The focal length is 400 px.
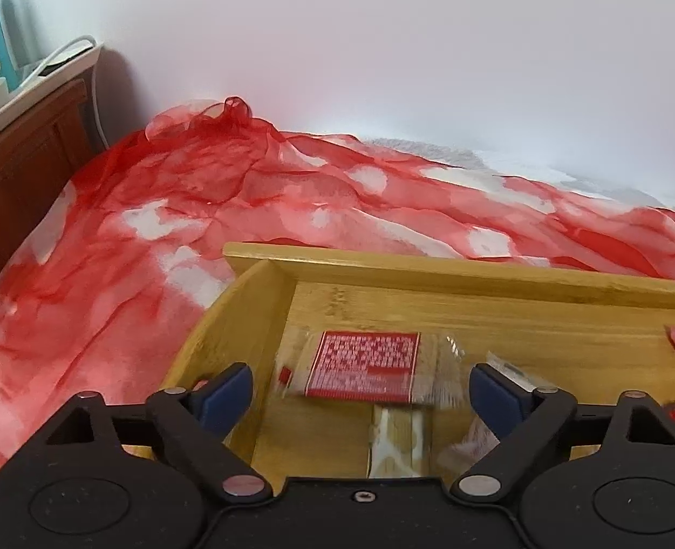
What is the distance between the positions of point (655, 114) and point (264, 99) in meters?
0.42

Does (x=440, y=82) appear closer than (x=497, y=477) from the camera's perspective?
No

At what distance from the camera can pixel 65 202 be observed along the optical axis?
336 millimetres

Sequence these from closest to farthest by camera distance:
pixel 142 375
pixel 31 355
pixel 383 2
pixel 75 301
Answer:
1. pixel 142 375
2. pixel 31 355
3. pixel 75 301
4. pixel 383 2

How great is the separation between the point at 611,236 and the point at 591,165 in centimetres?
16.0

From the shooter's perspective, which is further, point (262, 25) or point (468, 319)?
point (262, 25)

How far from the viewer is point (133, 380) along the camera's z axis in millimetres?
190

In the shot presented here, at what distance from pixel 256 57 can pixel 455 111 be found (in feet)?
0.70

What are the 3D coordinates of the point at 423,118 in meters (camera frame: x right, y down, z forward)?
(0.086, -0.159, 0.381)

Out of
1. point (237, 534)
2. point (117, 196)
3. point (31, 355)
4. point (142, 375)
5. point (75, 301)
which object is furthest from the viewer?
point (117, 196)

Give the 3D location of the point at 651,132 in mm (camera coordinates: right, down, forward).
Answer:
(328, -150, 309)

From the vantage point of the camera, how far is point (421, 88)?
359mm

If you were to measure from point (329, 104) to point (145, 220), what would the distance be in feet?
0.72

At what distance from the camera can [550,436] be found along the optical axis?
0.230 ft

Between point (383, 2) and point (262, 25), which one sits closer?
point (383, 2)

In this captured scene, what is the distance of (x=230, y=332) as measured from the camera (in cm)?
18.0

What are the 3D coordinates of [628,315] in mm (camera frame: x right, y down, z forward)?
(175, 25, 196)

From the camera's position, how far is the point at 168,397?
95mm

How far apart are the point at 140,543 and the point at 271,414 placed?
0.13 metres

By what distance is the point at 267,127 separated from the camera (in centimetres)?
38.6

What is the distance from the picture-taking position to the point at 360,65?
0.36 metres

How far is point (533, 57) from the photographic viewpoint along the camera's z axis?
30.2cm

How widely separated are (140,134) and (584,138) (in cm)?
48.6
